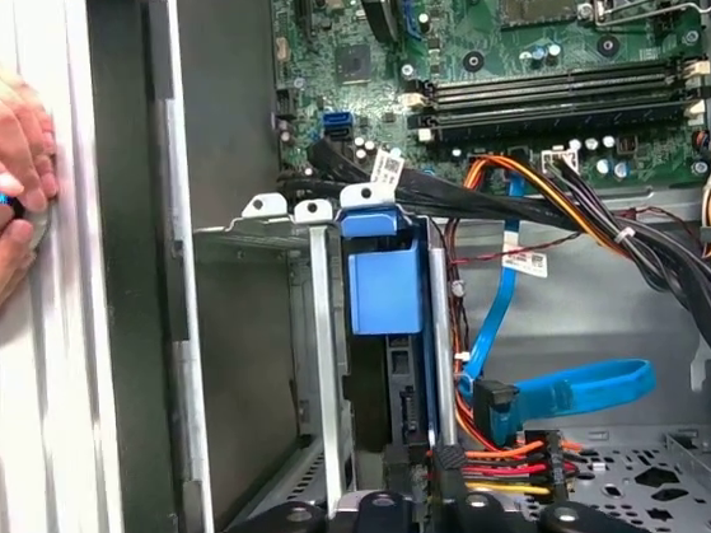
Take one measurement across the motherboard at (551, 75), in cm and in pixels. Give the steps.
True span ≈ 24.1 cm
Edges: (277, 75), (707, 75)
Apparent span = 707 - 277 = 430 px
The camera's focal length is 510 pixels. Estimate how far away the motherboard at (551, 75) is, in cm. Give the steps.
Depth = focal length · true span / apparent span = 510 · 24.1 / 430 = 28.6 cm
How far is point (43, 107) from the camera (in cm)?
35.6
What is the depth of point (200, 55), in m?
0.207
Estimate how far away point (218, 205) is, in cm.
21.3
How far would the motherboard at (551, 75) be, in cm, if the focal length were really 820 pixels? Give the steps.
Depth = focal length · true span / apparent span = 820 · 24.1 / 430 = 46.0 cm
